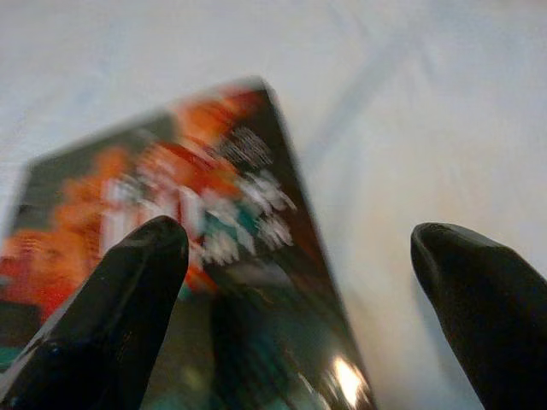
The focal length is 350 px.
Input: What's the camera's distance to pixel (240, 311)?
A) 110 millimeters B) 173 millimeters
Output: A
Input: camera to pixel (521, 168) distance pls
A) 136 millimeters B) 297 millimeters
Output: A
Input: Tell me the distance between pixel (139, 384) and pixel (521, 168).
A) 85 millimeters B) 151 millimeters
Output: B
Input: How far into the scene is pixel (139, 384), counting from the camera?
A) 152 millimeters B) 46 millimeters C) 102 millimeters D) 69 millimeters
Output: D
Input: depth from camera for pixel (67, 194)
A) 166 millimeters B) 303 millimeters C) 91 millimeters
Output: A
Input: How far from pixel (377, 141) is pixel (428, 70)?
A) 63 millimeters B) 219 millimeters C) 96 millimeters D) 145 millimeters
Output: A
